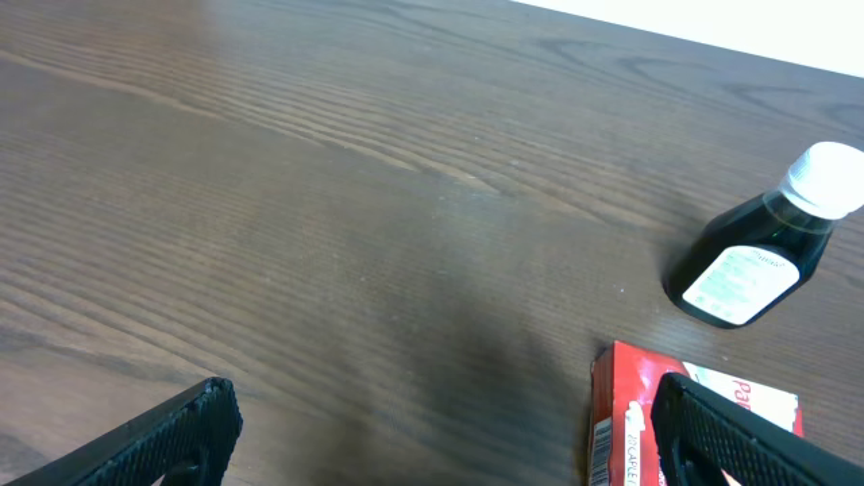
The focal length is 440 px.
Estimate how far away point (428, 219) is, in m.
0.292
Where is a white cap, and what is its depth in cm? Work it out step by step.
Location: (824, 182)
Edges: (821, 142), (821, 216)
Span in the image = 216 - 142 = 74 px
True span ≈ 3.3 cm
Depth = focal length * true span / span in the image = 440 * 3.3 / 74 = 19.6 cm
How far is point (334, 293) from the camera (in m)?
0.249
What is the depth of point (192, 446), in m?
0.081
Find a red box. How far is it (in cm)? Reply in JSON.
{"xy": [628, 370], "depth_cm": 20.5}
